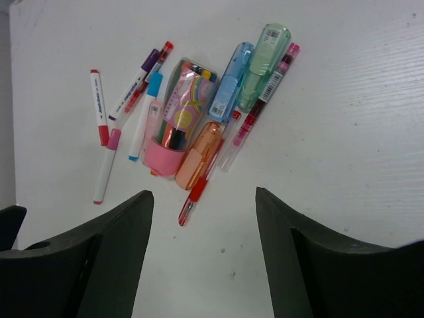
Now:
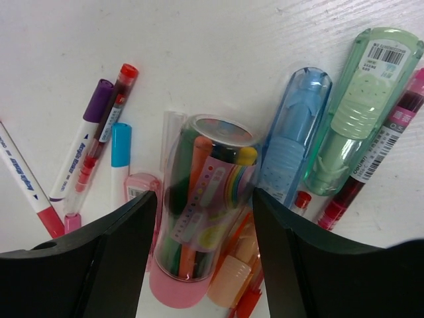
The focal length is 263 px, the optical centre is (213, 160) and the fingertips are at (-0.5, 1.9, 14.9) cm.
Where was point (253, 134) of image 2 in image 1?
[217, 74]
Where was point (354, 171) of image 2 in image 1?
[259, 95]
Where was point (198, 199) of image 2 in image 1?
[178, 90]
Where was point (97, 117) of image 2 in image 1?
[147, 68]
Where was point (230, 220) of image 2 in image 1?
[194, 114]
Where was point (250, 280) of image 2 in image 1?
[201, 170]
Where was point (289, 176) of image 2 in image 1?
[228, 96]
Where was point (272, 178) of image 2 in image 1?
[220, 97]
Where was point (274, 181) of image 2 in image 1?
[221, 98]
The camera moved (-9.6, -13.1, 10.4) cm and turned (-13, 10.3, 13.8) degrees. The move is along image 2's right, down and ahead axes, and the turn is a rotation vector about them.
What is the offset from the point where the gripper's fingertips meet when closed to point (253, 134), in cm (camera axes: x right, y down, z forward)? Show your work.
Match in image 1: (217, 74)
Lens distortion: small
Without the rotation = (217, 74) rotated by (13, -10.3, -13.8) degrees = (136, 7)
Shift in y = 7 − 134 = -127 px
Pixels from centre = 7 − 160 = -153 px
Depth = (focal length × move down − pixels from centre × move ahead) ÷ shift = (263 × (-13.1) − (-153) × 10.4) ÷ (-127) = (-3445.3 − (-1591.2)) ÷ (-127) = -1854.1 ÷ (-127) = 14.6 cm
Right of the camera = (x − centre x) × depth ÷ focal length = (253 − 213) × 14.6 ÷ 263 = 2.2 cm
Down from the camera = (y − centre y) × depth ÷ focal length = (134 − 160) × 14.6 ÷ 263 = -1.4 cm
From the fingertips = (right, down, depth) − fingertips = (2.2, -1.4, 14.6) − (-0.5, 1.9, 14.9) = (2.7, -3.3, -0.3) cm
Is that point where the fingertips would close? no
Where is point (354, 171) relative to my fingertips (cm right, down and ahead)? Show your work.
Match in image 1: (259, 95)
Lens distortion: small
Without the rotation = (259, 95) rotated by (13, -10.3, -13.8) degrees = (188, 24)
Shift in x = 188 − 354 = -166 px
Pixels from centre = 188 − 213 = -25 px
Depth = (focal length × move right − pixels from centre × move ahead) ÷ shift = (263 × (-9.6) − (-25) × 10.4) ÷ (-166) = (-2524.8 − (-260)) ÷ (-166) = -2264.8 ÷ (-166) = 13.6 cm
Right of the camera = (x − centre x) × depth ÷ focal length = (354 − 213) × 13.6 ÷ 263 = 7.3 cm
Down from the camera = (y − centre y) × depth ÷ focal length = (171 − 160) × 13.6 ÷ 263 = 0.6 cm
From the fingertips = (right, down, depth) − fingertips = (7.3, 0.6, 13.6) − (-0.5, 1.9, 14.9) = (7.8, -1.3, -1.3) cm
Is that point where the fingertips would close? no
